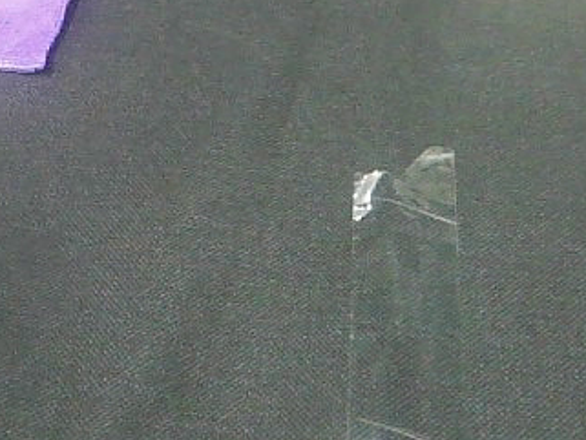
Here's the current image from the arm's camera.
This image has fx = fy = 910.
Please report the distance between the lens and point <168, 223>. Give it in cm. Don't use digits.
thirty-seven centimetres

Could you estimate how far point <302, 41> is from the camera in cm? Don't use digits.
forty-three centimetres

How far away from the viewer does point <229, 384> sit in cm? Don't use digits.
thirty-four centimetres

Give the depth of point <482, 31> relative to the camera. Give it in cm. Don't use digits.
forty-four centimetres

